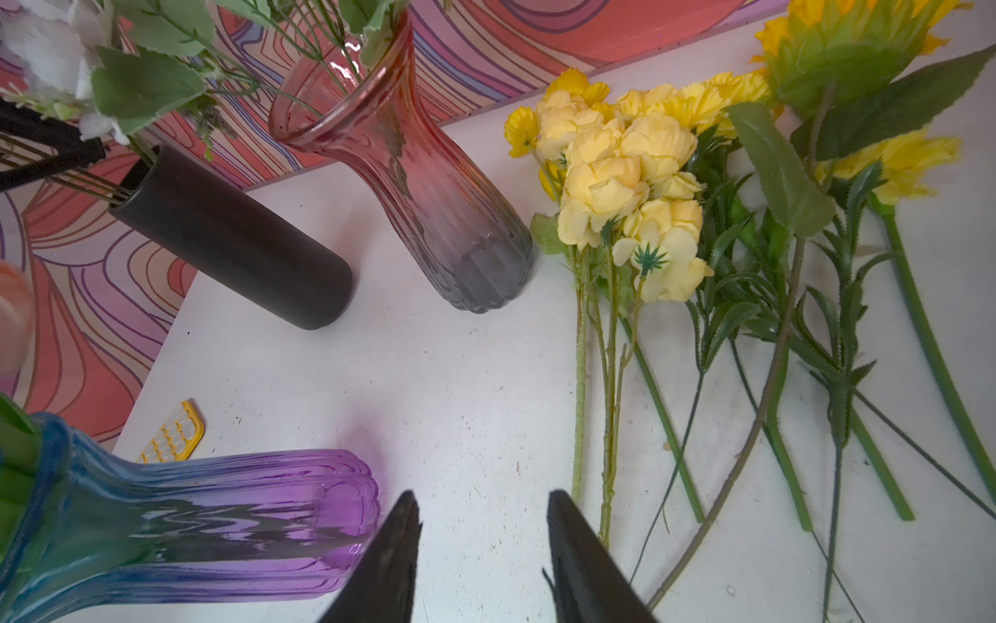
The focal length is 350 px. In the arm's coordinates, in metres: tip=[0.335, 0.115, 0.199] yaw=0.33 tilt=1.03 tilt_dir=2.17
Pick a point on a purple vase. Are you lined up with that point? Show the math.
Purple vase: at (461, 230)
Going straight down, the gripper lands at: (590, 518)
Gap right in the picture: about -0.056 m
Gap up in the picture: about 0.183 m
Picture right, in the arm's axes = (cos(yaw), sin(yaw)) = (cos(0.33), sin(0.33)) = (0.946, 0.324)
Picture up, in the arm's axes = (-sin(yaw), cos(yaw)) = (-0.324, 0.946)
Move = gap right * picture right + gap up * picture up = -0.056 * (0.946, 0.324) + 0.183 * (-0.324, 0.946) = (-0.112, 0.155) m
Goal = tip + move = (0.335, 0.115) + (-0.112, 0.155) = (0.223, 0.270) m
Distance to move = sqrt((-0.112)^2 + 0.155^2) = 0.191 m
Lined up (within 0.02 m)? 0.191 >= 0.02, so no
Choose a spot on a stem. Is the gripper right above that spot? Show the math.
Stem: at (800, 241)
Going straight down, the gripper lands at: (590, 518)
Gap right in the picture: about 0.155 m
Gap up in the picture: about 0.139 m
Picture right, in the arm's axes = (cos(yaw), sin(yaw)) = (cos(0.33), sin(0.33)) = (0.946, 0.324)
Picture up, in the arm's axes = (-sin(yaw), cos(yaw)) = (-0.324, 0.946)
Move = gap right * picture right + gap up * picture up = 0.155 * (0.946, 0.324) + 0.139 * (-0.324, 0.946) = (0.102, 0.182) m
Goal = tip + move = (0.335, 0.115) + (0.102, 0.182) = (0.437, 0.297) m
Distance to move = sqrt(0.102^2 + 0.182^2) = 0.209 m
Lined up (within 0.02 m)? 0.209 >= 0.02, so no
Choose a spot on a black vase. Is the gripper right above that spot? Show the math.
Black vase: at (188, 211)
Going straight down, the gripper lands at: (590, 518)
Gap right in the picture: about -0.297 m
Gap up in the picture: about 0.225 m
Picture right, in the arm's axes = (cos(yaw), sin(yaw)) = (cos(0.33), sin(0.33)) = (0.946, 0.324)
Picture up, in the arm's axes = (-sin(yaw), cos(yaw)) = (-0.324, 0.946)
Move = gap right * picture right + gap up * picture up = -0.297 * (0.946, 0.324) + 0.225 * (-0.324, 0.946) = (-0.354, 0.117) m
Goal = tip + move = (0.335, 0.115) + (-0.354, 0.117) = (-0.019, 0.232) m
Distance to move = sqrt((-0.354)^2 + 0.117^2) = 0.373 m
Lined up (within 0.02 m)? 0.373 >= 0.02, so no
